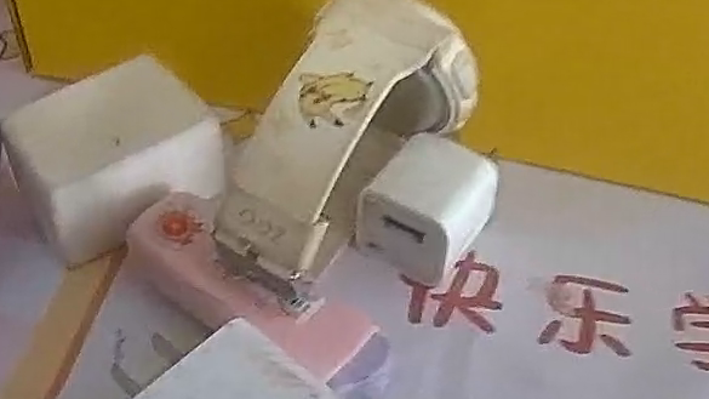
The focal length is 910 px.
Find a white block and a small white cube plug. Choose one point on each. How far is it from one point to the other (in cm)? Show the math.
White block: at (112, 158), depth ≈ 23.4 cm
Small white cube plug: at (427, 206), depth ≈ 22.4 cm
Offset in the image plane ≈ 8.2 cm
Depth offset = 23.4 - 22.4 = 1.0 cm
Total distance = √(offset in the image plane² + depth offset²) = √(8.2² + 1.0²) = 8.3 cm
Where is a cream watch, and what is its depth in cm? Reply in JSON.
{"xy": [360, 115], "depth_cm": 19.3}
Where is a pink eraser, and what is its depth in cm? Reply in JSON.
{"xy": [263, 297], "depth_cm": 21.6}
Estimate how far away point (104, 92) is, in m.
0.25
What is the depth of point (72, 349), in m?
0.23
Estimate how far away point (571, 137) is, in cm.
25.3
